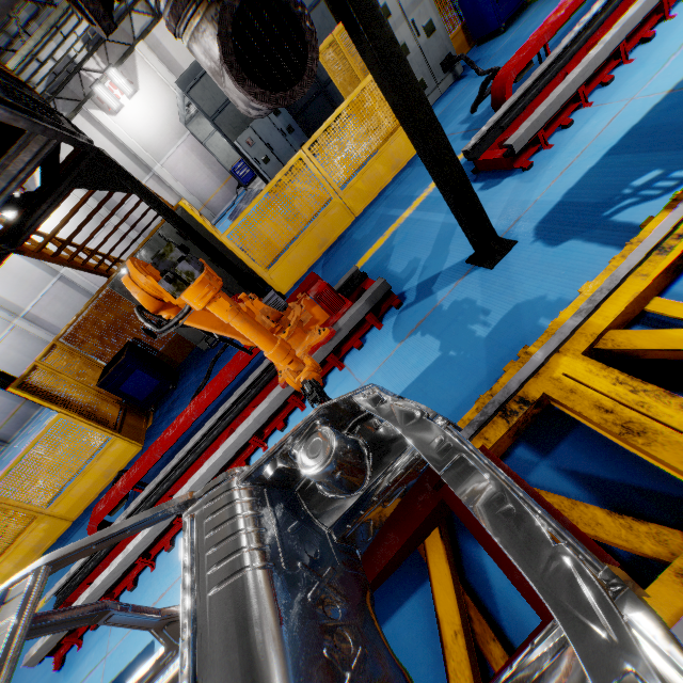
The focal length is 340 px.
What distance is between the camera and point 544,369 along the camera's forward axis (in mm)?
2184

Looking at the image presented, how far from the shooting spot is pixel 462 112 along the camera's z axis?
6109 millimetres

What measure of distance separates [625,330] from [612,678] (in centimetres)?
184

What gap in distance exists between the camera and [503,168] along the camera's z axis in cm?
410

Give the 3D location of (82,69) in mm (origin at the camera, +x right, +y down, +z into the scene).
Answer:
(-12942, -13582, 17078)

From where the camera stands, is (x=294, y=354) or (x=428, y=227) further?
(x=428, y=227)

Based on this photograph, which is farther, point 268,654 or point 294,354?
point 294,354

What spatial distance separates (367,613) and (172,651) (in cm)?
174

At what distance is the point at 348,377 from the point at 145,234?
71.7 feet

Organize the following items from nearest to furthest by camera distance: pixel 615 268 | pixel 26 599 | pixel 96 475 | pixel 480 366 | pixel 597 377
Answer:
pixel 26 599 → pixel 597 377 → pixel 615 268 → pixel 480 366 → pixel 96 475

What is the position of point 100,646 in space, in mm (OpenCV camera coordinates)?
(-2689, 3405, 3816)

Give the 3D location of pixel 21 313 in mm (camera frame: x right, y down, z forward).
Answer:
(-18631, -1648, 19906)

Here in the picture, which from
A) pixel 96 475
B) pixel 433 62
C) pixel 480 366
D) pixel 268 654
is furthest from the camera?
pixel 433 62

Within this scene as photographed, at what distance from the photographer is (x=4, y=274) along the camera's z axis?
62.2 feet

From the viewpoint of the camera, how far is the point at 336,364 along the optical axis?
13.0ft

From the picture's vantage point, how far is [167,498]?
4.45 metres

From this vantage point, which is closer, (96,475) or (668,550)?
(668,550)

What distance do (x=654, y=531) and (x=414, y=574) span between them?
1308 mm

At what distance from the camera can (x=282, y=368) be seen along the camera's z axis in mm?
3844

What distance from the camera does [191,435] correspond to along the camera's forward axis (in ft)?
18.0

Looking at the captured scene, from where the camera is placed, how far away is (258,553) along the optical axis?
1.50 m

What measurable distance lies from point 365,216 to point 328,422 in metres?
5.03

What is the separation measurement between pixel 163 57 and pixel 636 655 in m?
25.4
